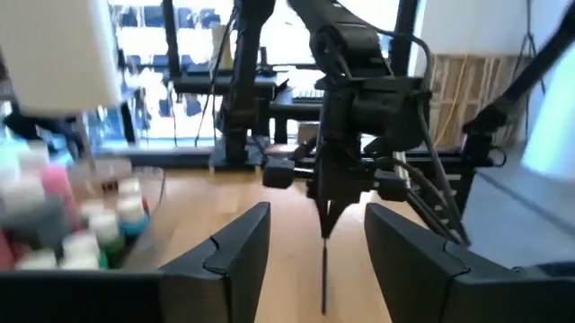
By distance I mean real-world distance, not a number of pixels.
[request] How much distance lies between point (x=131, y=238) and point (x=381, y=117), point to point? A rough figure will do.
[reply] Roughly 322 mm
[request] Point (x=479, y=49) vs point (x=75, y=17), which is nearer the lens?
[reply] Point (x=75, y=17)
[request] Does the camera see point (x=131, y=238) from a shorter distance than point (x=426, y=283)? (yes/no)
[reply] No
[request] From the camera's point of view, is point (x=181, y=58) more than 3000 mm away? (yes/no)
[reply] No
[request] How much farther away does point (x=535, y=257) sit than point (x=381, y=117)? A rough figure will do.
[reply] Roughly 1467 mm
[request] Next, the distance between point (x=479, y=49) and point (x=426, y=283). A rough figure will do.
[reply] Roughly 3875 mm
